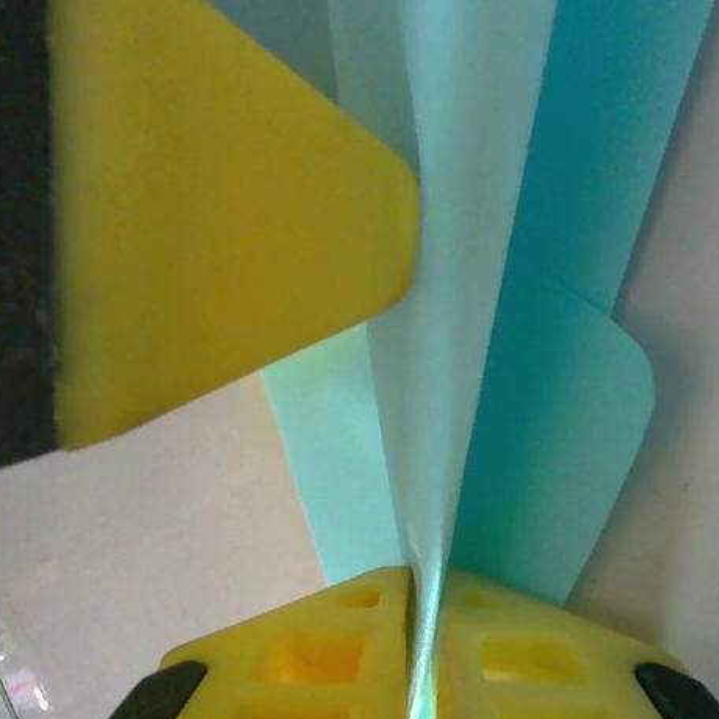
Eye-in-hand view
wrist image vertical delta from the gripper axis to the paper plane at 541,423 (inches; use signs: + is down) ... -1.2
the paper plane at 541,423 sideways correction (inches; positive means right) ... 0.6
